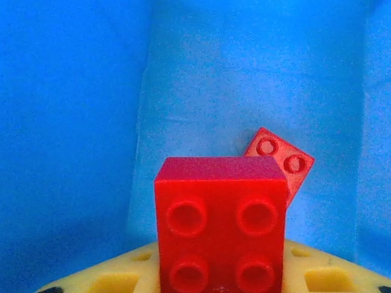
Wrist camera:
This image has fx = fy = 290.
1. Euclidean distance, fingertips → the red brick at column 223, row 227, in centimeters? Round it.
3
